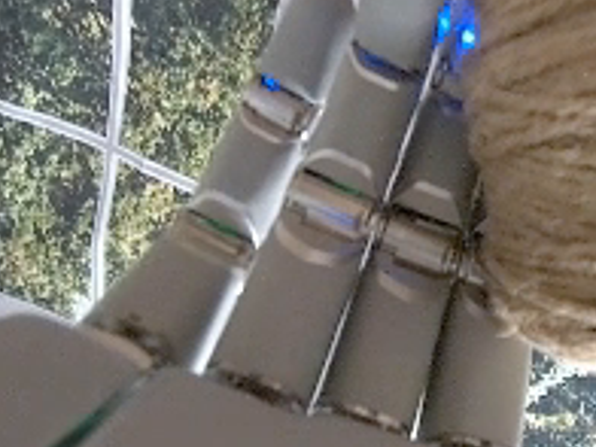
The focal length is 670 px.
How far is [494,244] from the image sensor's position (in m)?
0.102

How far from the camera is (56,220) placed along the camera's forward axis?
71.9 cm

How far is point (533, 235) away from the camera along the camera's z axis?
0.095 m

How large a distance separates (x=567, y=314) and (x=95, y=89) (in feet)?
1.976

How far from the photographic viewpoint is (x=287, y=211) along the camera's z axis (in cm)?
10.8

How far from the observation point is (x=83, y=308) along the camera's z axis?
742 mm

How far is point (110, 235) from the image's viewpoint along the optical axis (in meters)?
0.695

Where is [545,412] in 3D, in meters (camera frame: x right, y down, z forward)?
(0.224, 0.158, 0.574)

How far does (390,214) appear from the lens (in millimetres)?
108

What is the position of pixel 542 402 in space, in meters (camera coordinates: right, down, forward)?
(0.221, 0.150, 0.572)

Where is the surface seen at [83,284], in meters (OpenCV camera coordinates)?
(-0.202, 0.058, 0.733)

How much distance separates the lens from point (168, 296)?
4.07 inches

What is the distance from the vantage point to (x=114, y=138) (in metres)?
0.658

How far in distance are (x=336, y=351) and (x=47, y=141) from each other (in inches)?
24.83

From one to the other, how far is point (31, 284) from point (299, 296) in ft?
2.338

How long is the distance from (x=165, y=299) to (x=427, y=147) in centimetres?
4.6
